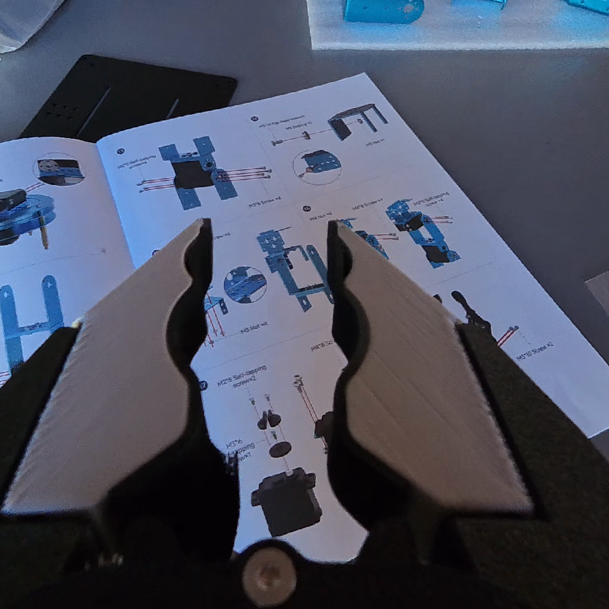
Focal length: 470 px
What is the depth value of pixel <225, 458>?
[A] 36.5 centimetres
[B] 22.0 centimetres
Answer: B
Pixel <518, 465> and pixel <517, 258>: how much farther off is the second one?
[A] 100.6 centimetres
[B] 21.5 centimetres
[C] 217.9 centimetres
[D] 46.5 centimetres
Answer: B
I wonder if pixel <367, 439> is further away from the camera than pixel <244, 443>.
[A] Yes
[B] No
Answer: B
